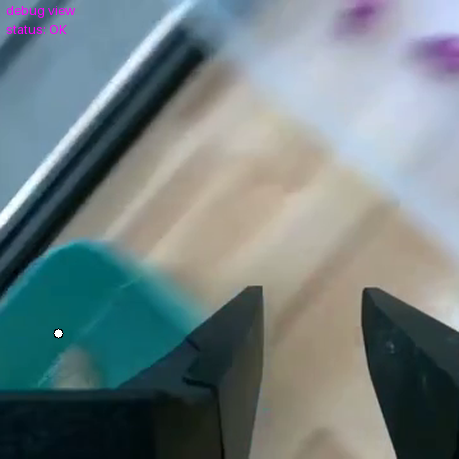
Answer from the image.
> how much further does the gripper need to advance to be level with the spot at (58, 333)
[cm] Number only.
9.3
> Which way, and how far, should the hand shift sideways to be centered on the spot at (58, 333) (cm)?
left: 12.8
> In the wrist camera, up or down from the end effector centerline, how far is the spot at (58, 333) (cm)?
down: 7.1
